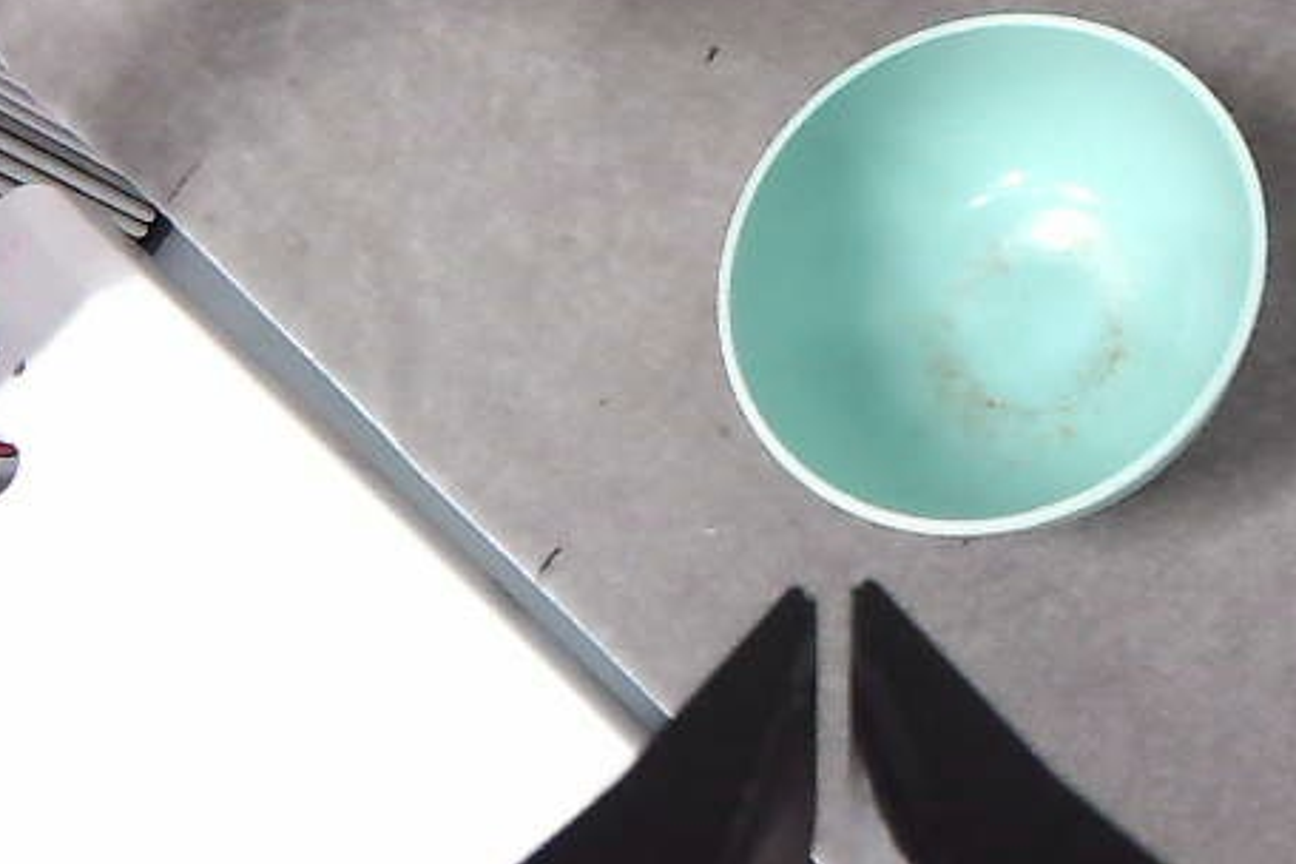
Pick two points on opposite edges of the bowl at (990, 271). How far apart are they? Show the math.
Actual size ≈ 11.6 cm
Opposite edges: (720, 277), (1266, 277)
Apparent size = 1266 - 720 = 546 px
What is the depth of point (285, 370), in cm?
42.2
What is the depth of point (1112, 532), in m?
0.299
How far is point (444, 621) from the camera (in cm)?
35.9
